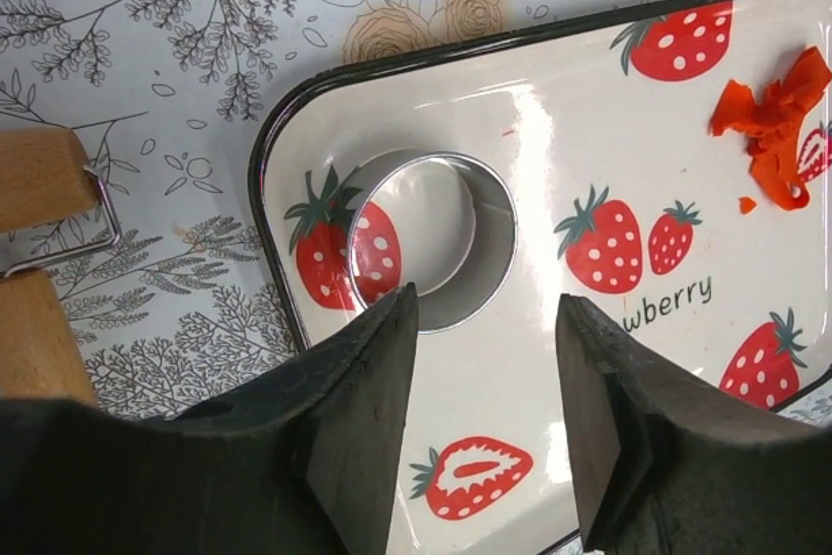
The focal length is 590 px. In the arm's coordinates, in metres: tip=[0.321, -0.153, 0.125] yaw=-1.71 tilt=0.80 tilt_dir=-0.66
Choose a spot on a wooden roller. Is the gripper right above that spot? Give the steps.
Wooden roller: at (4, 181)
Spot straight below the gripper: (368, 233)
Error right in the image ≈ -0.112 m
Error up in the image ≈ 0.029 m
Image right, in the arm's axes = (cos(yaw), sin(yaw)) = (cos(-1.71), sin(-1.71)) = (-0.139, -0.990)
Image up, in the arm's axes = (-sin(yaw), cos(yaw)) = (0.990, -0.139)
Move = error right × image right + error up × image up = -0.112 × (-0.139, -0.990) + 0.029 × (0.990, -0.139) = (0.044, 0.107) m
New position = tip + move = (0.321, -0.153) + (0.044, 0.107) = (0.365, -0.046) m
Length of the move = √(0.044² + 0.107²) = 0.116 m
Lined up (within 0.02 m)? 0.116 ≥ 0.02, so no
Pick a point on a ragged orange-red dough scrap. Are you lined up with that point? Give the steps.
Ragged orange-red dough scrap: at (768, 120)
Spot straight below the gripper: (368, 233)
Error right in the image ≈ 0.224 m
Error up in the image ≈ 0.047 m
Image right, in the arm's axes = (cos(yaw), sin(yaw)) = (cos(-1.71), sin(-1.71)) = (-0.139, -0.990)
Image up, in the arm's axes = (-sin(yaw), cos(yaw)) = (0.990, -0.139)
Move = error right × image right + error up × image up = 0.224 × (-0.139, -0.990) + 0.047 × (0.990, -0.139) = (0.015, -0.228) m
New position = tip + move = (0.321, -0.153) + (0.015, -0.228) = (0.336, -0.381) m
Length of the move = √(0.015² + (-0.228)²) = 0.228 m
Lined up (within 0.02 m)? 0.228 ≥ 0.02, so no
